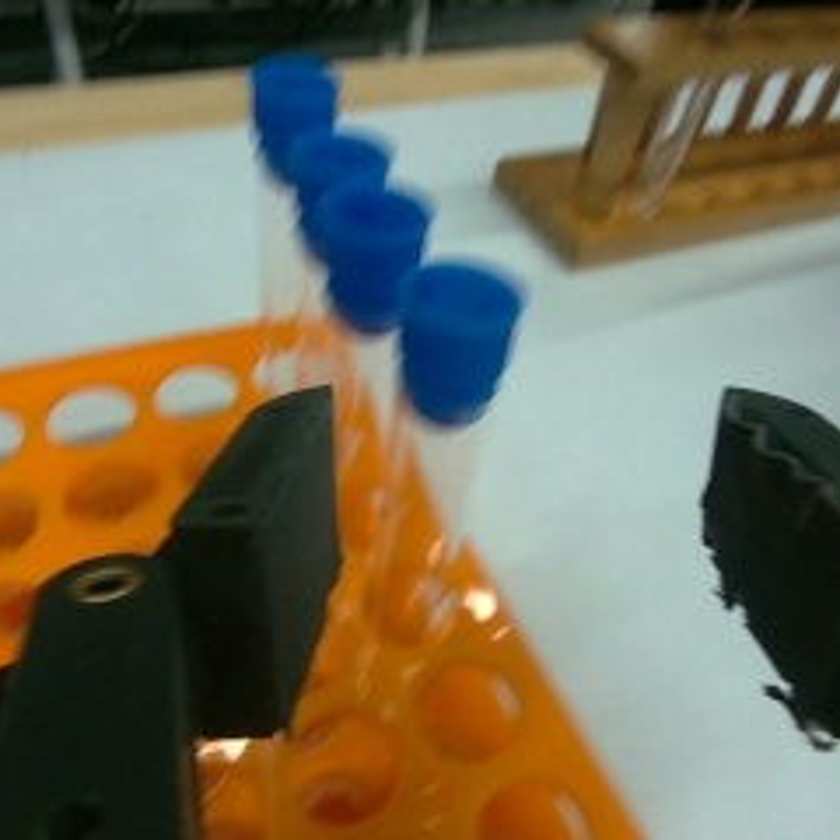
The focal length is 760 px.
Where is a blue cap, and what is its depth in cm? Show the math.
Position in the image: (463, 302)
Endpoints: (431, 417), (473, 266)
Apparent size = √((473 − 431)² + (417 − 266)²) = 157 px
True size ≈ 2.1 cm
Distance = focal length × true size / apparent size = 760 × 2.1 / 157 = 10.2 cm
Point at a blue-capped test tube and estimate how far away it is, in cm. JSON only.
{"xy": [292, 78], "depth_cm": 13.7}
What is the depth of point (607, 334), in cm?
28.7
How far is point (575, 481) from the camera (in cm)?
23.6
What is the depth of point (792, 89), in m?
0.38
